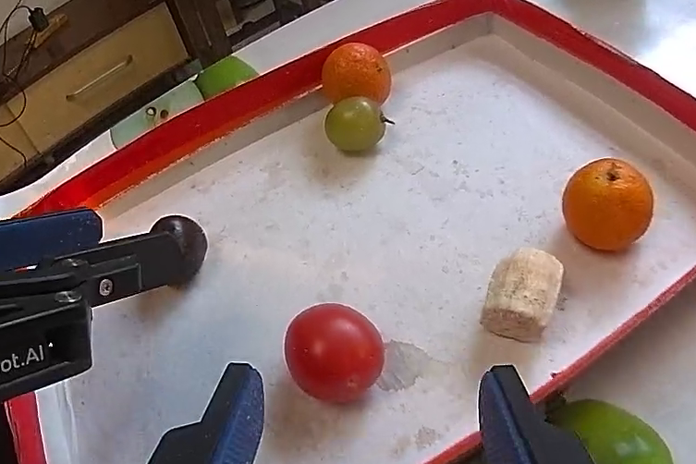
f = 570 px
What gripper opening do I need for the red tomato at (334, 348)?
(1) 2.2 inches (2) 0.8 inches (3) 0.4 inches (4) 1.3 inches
4
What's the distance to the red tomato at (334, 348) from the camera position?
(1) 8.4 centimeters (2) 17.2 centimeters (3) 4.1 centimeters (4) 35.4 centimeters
2
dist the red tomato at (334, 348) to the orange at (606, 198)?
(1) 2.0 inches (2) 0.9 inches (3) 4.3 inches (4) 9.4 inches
3
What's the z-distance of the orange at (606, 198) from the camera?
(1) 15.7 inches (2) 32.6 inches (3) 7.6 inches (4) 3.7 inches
3
